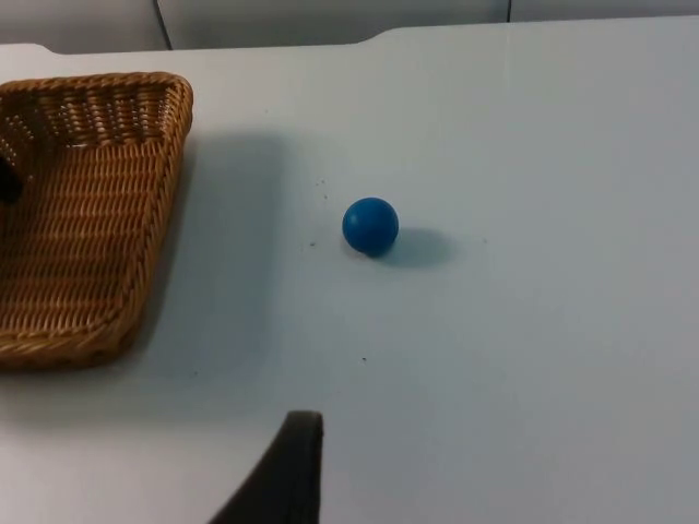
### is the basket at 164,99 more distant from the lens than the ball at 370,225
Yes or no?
Yes

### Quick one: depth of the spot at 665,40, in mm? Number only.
698

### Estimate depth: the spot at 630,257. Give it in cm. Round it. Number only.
51

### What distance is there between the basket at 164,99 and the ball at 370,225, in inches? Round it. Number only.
10

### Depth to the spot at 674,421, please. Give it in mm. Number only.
420

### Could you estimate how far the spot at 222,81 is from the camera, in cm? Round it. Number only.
72

